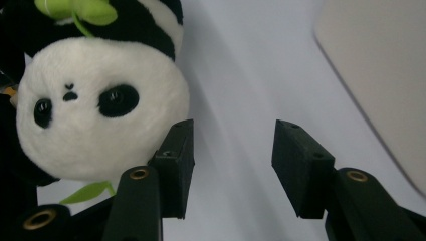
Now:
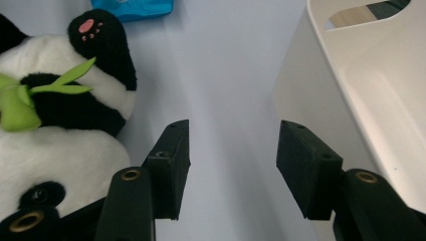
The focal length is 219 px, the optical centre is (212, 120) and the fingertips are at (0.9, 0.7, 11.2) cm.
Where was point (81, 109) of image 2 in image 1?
[142, 26]
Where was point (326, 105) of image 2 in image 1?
out of view
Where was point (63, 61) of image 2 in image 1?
out of view
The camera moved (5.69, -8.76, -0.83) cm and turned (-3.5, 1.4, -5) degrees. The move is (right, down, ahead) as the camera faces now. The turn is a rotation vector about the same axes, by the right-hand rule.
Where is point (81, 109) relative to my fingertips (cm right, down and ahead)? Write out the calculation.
In image 1: (142, 26)
Lens distortion: small
Without the rotation = (142, 26) rotated by (3.5, -1.4, 5) degrees = (143, 3)
Disparity in y = 3 − 109 = -106 px
Pixels from centre = 3 − 120 = -117 px
Depth = (focal length × move down − pixels from centre × move ahead) ÷ disparity = (219 × (-8.76) − (-117) × (-0.83)) ÷ (-106) = (-1918.44 − 97.11) ÷ (-106) = -2015.55 ÷ (-106) = 19.0 cm
Right of the camera = (x − centre x) × depth ÷ focal length = (81 − 212) × 19.0 ÷ 219 = -11.4 cm
Down from the camera = (y − centre y) × depth ÷ focal length = (109 − 120) × 19.0 ÷ 219 = -1.0 cm
Offset = (right, down, depth) − fingertips = (-11.4, -1.0, 19.0) − (0.9, 0.7, 11.2) = (-12.3, -1.7, 7.8) cm
Between the fingers? no
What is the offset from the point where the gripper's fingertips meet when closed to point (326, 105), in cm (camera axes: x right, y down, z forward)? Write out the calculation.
In image 1: out of view, so can't triangulate
Depth ≈ 15.8 cm
Right of the camera = (x − centre x) × depth ÷ focal length = (326 − 212) × 15.8 ÷ 219 = 8.2 cm
Down from the camera = (y − centre y) × depth ÷ focal length = (105 − 120) × 15.8 ÷ 219 = -1.1 cm
Offset = (right, down, depth) − fingertips = (8.2, -1.1, 15.8) − (0.9, 0.7, 11.2) = (7.3, -1.8, 4.6) cm
Between the fingers? no
